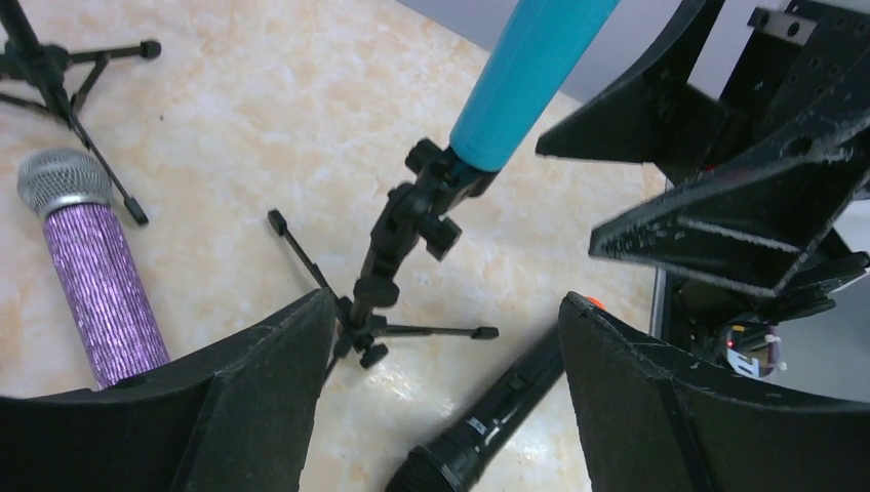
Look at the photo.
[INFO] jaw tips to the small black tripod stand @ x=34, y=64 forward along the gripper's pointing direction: 8.2in
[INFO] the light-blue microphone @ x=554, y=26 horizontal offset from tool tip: right 1.6in
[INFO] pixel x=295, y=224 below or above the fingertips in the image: above
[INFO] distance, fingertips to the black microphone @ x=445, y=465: 6.8in
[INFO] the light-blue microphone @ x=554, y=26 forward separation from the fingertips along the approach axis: 3.4in
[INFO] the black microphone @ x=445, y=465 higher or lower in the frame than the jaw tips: lower
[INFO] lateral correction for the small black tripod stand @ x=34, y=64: left
